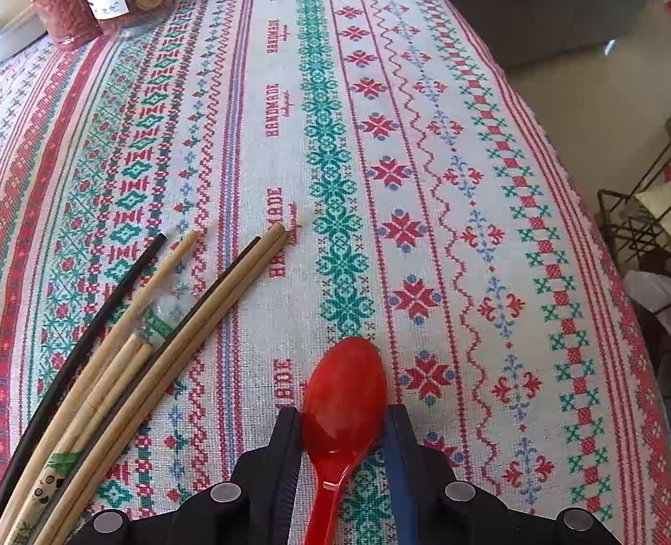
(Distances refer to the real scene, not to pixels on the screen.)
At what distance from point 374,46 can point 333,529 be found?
23.9 cm

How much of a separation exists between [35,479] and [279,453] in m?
0.116

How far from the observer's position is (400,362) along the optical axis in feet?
0.424

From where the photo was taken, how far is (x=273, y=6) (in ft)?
0.740

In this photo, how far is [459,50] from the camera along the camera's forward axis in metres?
0.204

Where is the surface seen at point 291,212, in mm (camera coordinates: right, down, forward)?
(-18, -24, 155)

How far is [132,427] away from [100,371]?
1.05 inches

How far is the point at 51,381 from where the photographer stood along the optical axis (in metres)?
0.128

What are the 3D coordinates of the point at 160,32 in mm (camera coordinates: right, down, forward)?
(-124, -176, 221)

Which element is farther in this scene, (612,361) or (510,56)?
(510,56)

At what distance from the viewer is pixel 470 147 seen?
0.168 m

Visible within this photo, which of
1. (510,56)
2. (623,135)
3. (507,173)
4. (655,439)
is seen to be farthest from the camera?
(623,135)

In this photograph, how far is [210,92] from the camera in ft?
0.619

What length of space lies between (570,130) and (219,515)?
797 millimetres

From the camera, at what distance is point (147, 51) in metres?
0.211

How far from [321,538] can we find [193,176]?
0.154 metres

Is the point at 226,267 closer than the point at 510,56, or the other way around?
the point at 226,267

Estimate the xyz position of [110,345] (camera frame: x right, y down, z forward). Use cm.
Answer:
(-8.7, 2.6, 13.0)

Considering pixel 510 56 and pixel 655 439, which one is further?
pixel 510 56

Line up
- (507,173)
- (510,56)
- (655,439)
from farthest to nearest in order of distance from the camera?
(510,56) → (507,173) → (655,439)

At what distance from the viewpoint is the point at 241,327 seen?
5.36 inches

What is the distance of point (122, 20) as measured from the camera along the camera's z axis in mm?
206

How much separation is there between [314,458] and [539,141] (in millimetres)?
179
